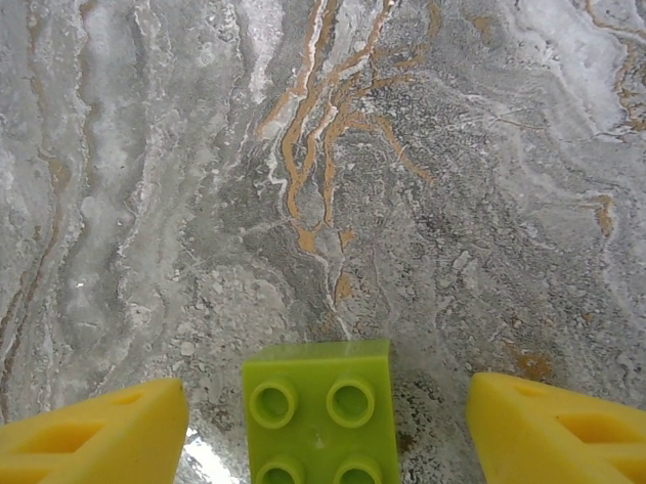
Query: Depth of the green brick at column 320, row 415 from the viewer?
Result: The camera is 3.2 inches from the green brick at column 320, row 415.
Query: Of the spot at column 39, row 249 and the spot at column 460, row 226, which lies nearer to the camera?
Result: The spot at column 460, row 226, I think.
Query: how far away is the spot at column 504, row 104 from the camera in this shot
Result: It's roughly 3.8 inches from the lens.
Query: i need the depth for the table at column 303, row 149
Result: Its depth is about 4.1 inches.
